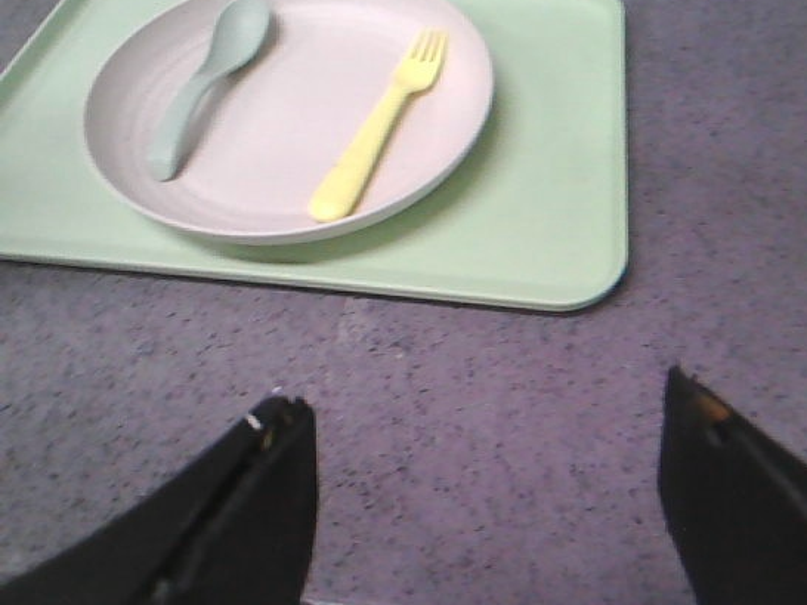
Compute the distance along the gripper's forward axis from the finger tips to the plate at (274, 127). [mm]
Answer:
319 mm
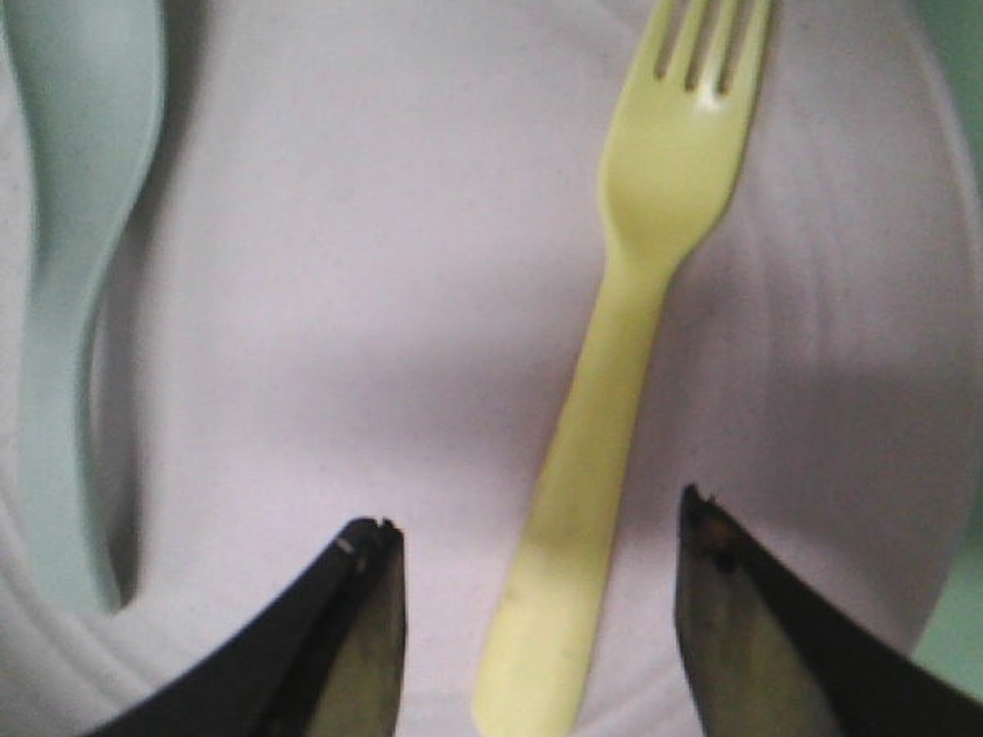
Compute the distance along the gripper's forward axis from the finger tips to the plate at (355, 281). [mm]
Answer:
67 mm
